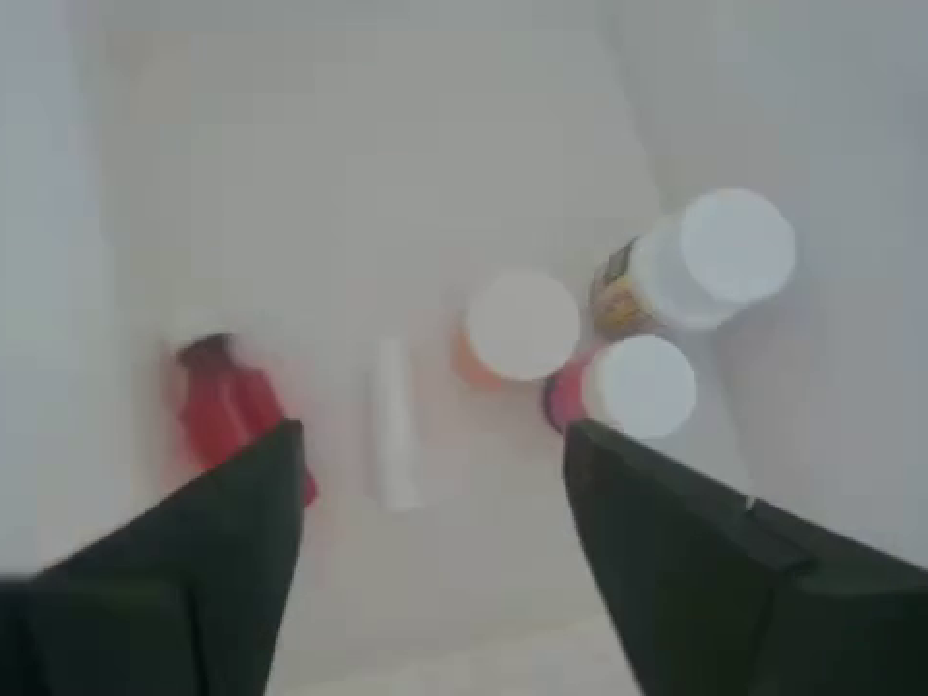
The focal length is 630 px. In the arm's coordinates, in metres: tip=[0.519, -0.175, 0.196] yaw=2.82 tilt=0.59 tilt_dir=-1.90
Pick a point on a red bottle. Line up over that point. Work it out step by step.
Red bottle: pixel (232, 406)
Where the gripper would land: (399, 482)
Gap right in the image ≈ -0.077 m
Gap up in the image ≈ 0.033 m
Image right, in the arm's axes = (cos(yaw), sin(yaw)) = (cos(2.82), sin(2.82)) = (-0.949, 0.316)
Image up, in the arm's axes = (-sin(yaw), cos(yaw)) = (-0.316, -0.949)
Move = gap right × image right + gap up × image up = -0.077 × (-0.949, 0.316) + 0.033 × (-0.316, -0.949) = (0.063, -0.056) m
Goal = tip + move = (0.519, -0.175) + (0.063, -0.056) = (0.582, -0.231) m
Distance to move = √(0.063² + (-0.056)²) = 0.084 m
Already lined up (within 0.02 m)? 0.084 ≥ 0.02, so no
